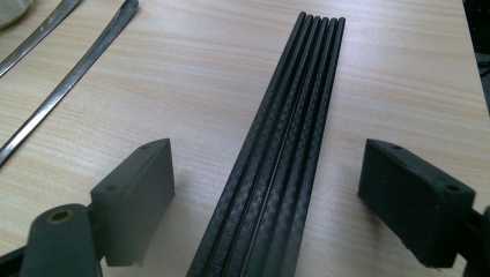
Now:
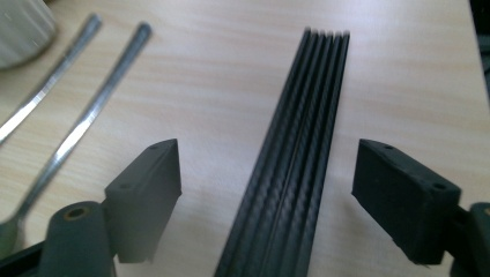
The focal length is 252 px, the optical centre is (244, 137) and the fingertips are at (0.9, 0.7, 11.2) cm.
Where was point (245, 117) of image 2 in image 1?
[234, 96]
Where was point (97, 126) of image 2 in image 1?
[72, 98]
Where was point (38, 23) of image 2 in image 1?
out of view
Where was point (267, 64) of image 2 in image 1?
[259, 45]
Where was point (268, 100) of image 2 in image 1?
[259, 81]
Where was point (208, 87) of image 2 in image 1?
[196, 65]
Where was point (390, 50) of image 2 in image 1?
[385, 37]
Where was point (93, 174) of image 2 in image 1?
[63, 149]
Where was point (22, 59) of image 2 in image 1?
out of view
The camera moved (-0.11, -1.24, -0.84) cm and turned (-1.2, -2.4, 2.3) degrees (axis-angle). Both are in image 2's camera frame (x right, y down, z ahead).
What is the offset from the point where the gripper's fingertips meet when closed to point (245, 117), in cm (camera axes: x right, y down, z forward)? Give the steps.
In image 1: (234, 96)
Lens distortion: small
Corrected for the turn = (234, 96) rotated by (1.2, 2.4, -2.3) degrees = (243, 91)
Parallax in y = 91 - 117 = -26 px
Pixels from centre = 91 - 137 = -46 px
Depth = (focal length * move down - pixels from centre * move ahead) / parallax = (252 * (-1.24) - (-46) * (-0.84)) / (-26) = (-312.48 - 38.64) / (-26) = -351.12 / (-26) = 13.5 cm
Right of the camera = (x - centre x) * depth / focal length = (245 - 244) * 13.5 / 252 = 0.1 cm
Down from the camera = (y - centre y) * depth / focal length = (117 - 137) * 13.5 / 252 = -1.1 cm
Offset = (right, down, depth) - fingertips = (0.1, -1.1, 13.5) - (0.9, 0.7, 11.2) = (-0.8, -1.8, 2.3) cm
Between the fingers? no
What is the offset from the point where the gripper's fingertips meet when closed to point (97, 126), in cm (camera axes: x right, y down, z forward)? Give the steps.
In image 1: (72, 98)
Lens distortion: small
Corrected for the turn = (72, 98) rotated by (1.2, 2.4, -2.3) degrees = (85, 100)
Parallax in y = 100 - 126 = -26 px
Pixels from centre = 100 - 137 = -37 px
Depth = (focal length * move down - pixels from centre * move ahead) / parallax = (252 * (-1.24) - (-37) * (-0.84)) / (-26) = (-312.48 - 31.08) / (-26) = -343.56 / (-26) = 13.2 cm
Right of the camera = (x - centre x) * depth / focal length = (97 - 244) * 13.2 / 252 = -7.7 cm
Down from the camera = (y - centre y) * depth / focal length = (126 - 137) * 13.2 / 252 = -0.6 cm
Offset = (right, down, depth) - fingertips = (-7.7, -0.6, 13.2) - (0.9, 0.7, 11.2) = (-8.6, -1.3, 2.0) cm
Between the fingers? no
